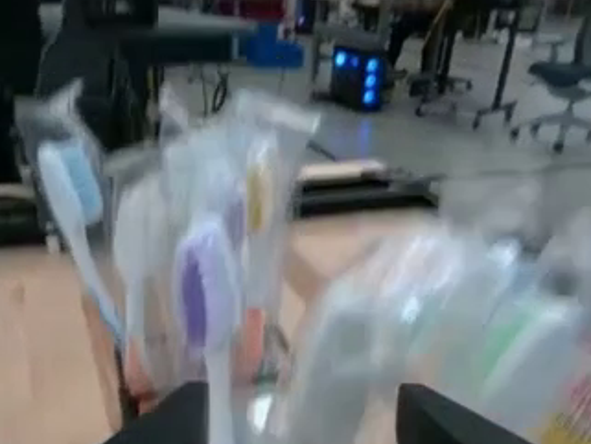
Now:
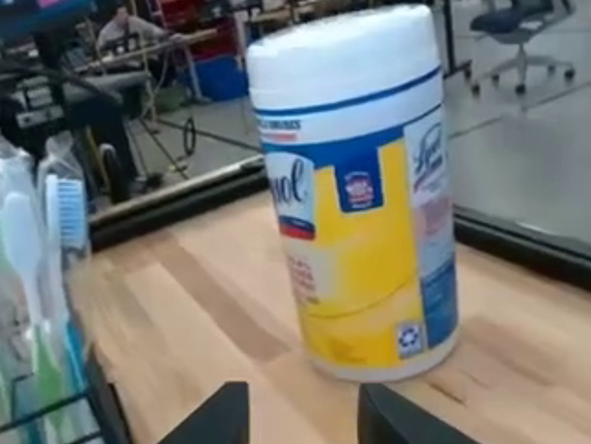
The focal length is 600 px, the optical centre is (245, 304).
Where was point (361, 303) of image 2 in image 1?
out of view
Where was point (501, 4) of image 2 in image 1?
[564, 57]
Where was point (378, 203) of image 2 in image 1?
out of view
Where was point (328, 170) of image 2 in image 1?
out of view
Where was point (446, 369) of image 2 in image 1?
out of view
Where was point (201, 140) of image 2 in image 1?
[232, 101]
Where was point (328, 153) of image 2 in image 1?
out of view
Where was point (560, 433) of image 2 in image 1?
out of view
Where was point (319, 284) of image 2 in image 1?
out of view
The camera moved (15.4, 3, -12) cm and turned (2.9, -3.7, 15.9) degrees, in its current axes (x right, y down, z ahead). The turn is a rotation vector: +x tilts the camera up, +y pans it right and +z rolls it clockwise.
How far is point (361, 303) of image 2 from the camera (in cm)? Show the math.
In image 1: out of view, so can't triangulate
Depth by eye ≈ 36.0 cm
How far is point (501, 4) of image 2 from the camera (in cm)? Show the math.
In image 1: (564, 57)
Lens distortion: small
Corrected for the turn = (564, 57) rotated by (-2.9, 3.7, -15.9) degrees = (529, 1)
Disparity in x = 529 - 501 = 28 px
Pixels from centre = 529 - 245 = 284 px
Depth = (focal length × move right - pixels from centre × move ahead) / disparity = (600 × 15.4 - 284 × (-12)) / 28 = (9240 - (-3408)) / 28 = 12648 / 28 = 451.7 cm
